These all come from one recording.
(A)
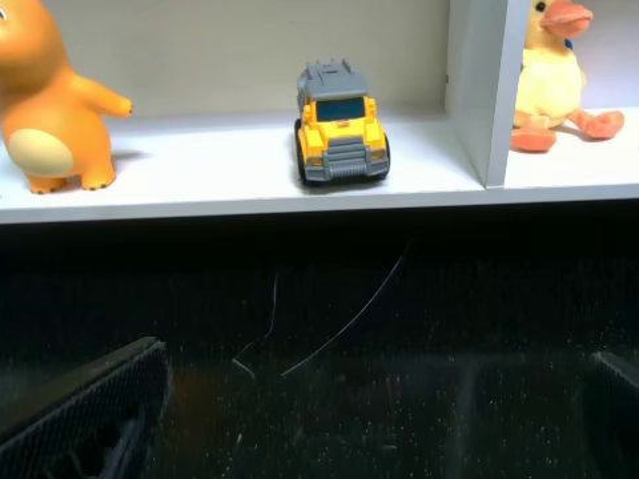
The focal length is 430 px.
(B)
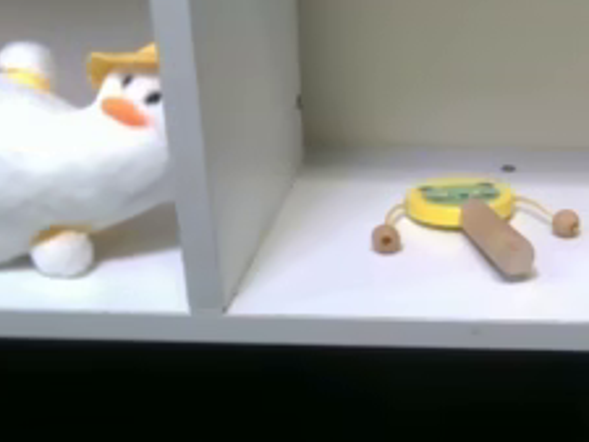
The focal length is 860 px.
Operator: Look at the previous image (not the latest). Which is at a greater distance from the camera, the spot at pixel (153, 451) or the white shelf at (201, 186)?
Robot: white shelf at (201, 186)
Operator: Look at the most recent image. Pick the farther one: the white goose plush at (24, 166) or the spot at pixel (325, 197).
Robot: spot at pixel (325, 197)
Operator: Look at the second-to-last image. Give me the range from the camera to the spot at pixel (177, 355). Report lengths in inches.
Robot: 12.5
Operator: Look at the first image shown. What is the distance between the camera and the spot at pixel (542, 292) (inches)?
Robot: 13.1
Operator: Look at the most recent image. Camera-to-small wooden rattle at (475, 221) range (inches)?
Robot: 14.6
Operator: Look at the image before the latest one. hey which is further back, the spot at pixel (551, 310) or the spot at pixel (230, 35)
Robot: spot at pixel (230, 35)
